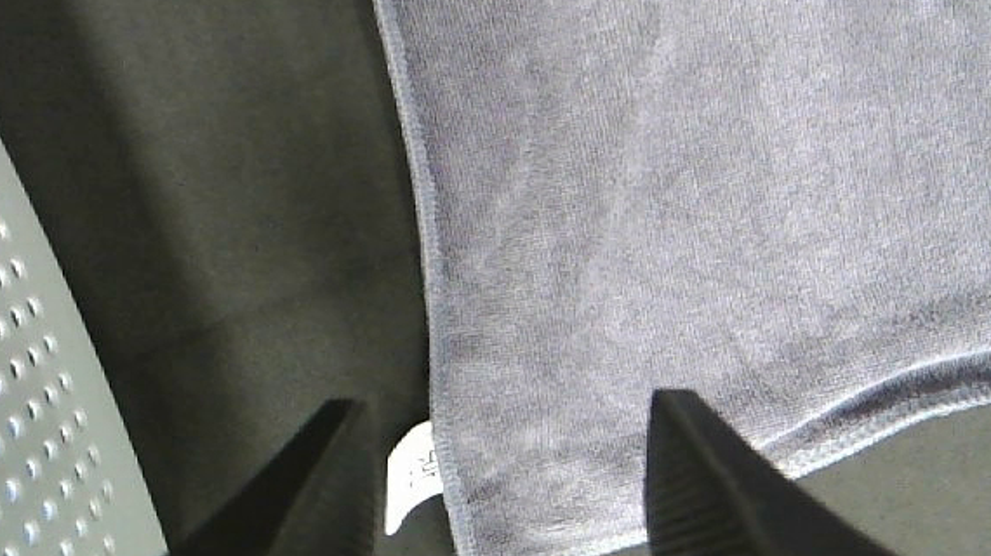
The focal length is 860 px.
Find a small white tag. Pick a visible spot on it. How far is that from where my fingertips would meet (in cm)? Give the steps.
Where the fingertips would meet: at (501, 457), depth ≈ 12.1 cm
Small white tag: at (411, 464), depth ≈ 26.5 cm
Forward = object depth − fingertip depth = 26.5 − 12.1 = 14.4 cm
Right of the fingertips ≈ -2.8 cm
Down from the fingertips ≈ 4.0 cm
Straight-line distance = √(forward² + right² + down²) = √(14.4² + (-2.8)² + 4.0²) = 15.2 cm
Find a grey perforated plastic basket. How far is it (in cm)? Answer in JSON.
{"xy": [56, 522], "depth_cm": 20.2}
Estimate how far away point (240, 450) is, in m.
0.265
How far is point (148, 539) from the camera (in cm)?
25.0
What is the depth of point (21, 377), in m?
0.205
